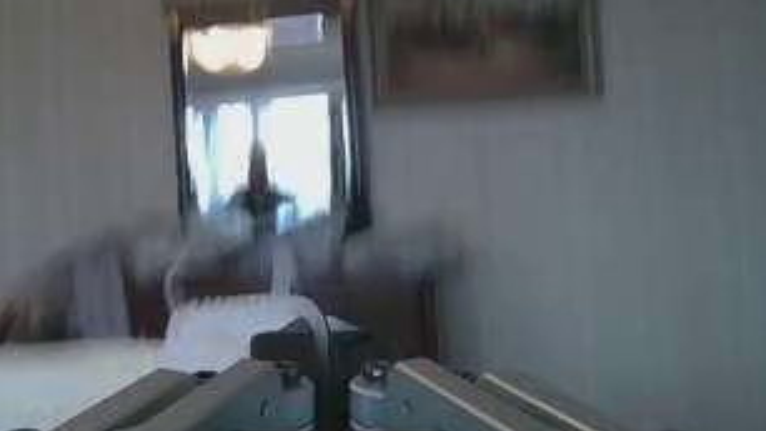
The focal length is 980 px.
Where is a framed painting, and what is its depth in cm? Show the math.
Location: (481, 18)
Edges: (368, 26), (595, 9)
Size in pixels = √((595 - 368)² + (26 - 9)²) = 228 px
Physical size ≈ 79.8 cm
Distance from the camera = focal length × physical size / size in pixels = 980 × 79.8 / 228 = 343.0 cm
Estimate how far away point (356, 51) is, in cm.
358.0
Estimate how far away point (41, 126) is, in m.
3.859
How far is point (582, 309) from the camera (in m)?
3.378
